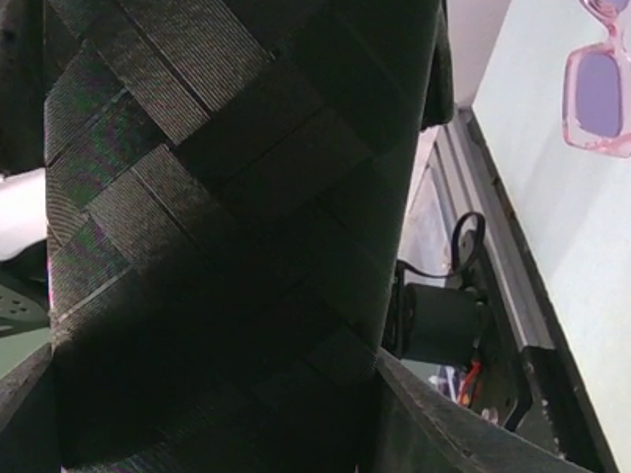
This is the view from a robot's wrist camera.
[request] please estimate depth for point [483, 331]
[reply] 53.7 centimetres
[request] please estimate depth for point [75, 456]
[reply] 11.9 centimetres
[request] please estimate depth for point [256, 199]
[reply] 10.3 centimetres
